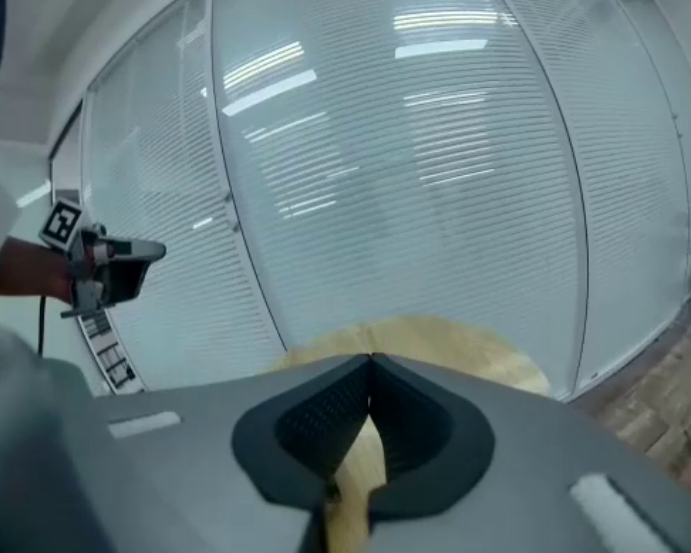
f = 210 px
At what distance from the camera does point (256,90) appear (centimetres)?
52.6 cm, roughly.
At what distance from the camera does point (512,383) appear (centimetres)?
The depth is 29.8 cm.
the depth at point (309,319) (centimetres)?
Looks like 69.9 cm.
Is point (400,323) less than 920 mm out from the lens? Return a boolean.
true
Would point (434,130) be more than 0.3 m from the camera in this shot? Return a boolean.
true
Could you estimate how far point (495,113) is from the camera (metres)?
I'd say 0.431 m.
